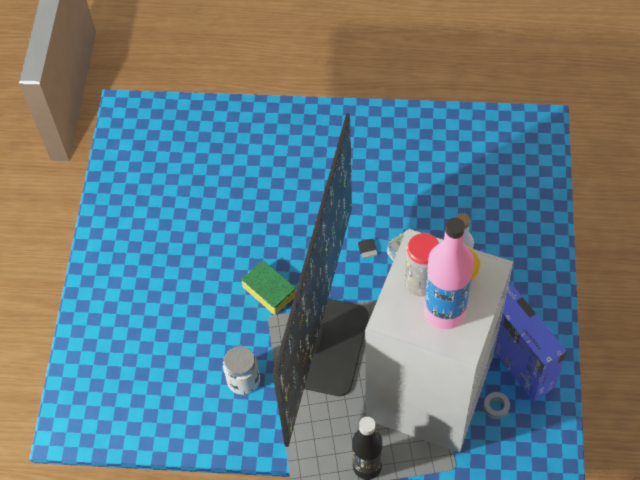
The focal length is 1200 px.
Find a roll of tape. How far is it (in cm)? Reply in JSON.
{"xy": [499, 398], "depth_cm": 253.3}
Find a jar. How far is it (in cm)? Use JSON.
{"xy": [418, 262], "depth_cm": 209.1}
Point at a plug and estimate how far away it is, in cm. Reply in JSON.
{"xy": [367, 248], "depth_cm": 272.9}
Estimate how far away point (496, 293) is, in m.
2.197
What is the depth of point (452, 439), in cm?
244.2
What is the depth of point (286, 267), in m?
2.725
